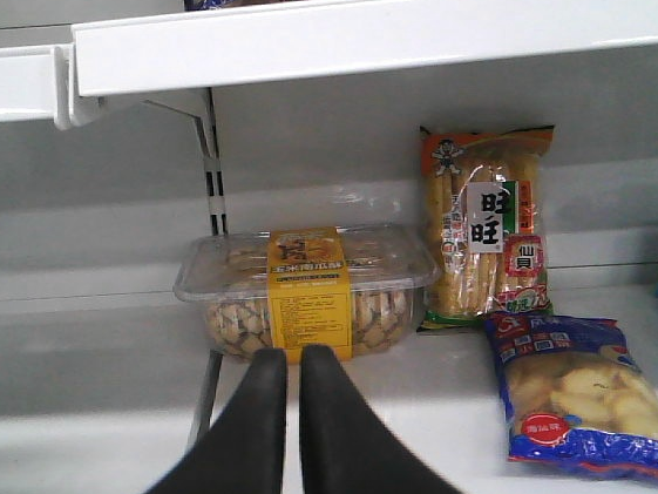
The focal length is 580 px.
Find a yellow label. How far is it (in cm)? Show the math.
Position in the image: (307, 290)
Edges: (268, 297), (350, 292)
Apparent size = sqrt((350 - 268)**2 + (297 - 292)**2) = 82 px
Physical size ~ 7.1 cm
Distance = focal length * physical size / apparent size = 580 * 7.1 / 82 = 50.2 cm
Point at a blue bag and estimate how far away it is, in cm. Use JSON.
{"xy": [577, 387], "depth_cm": 42.5}
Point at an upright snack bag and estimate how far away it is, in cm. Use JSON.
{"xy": [489, 223], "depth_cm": 57.0}
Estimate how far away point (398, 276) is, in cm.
51.0
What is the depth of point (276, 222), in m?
0.645
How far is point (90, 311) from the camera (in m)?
0.683
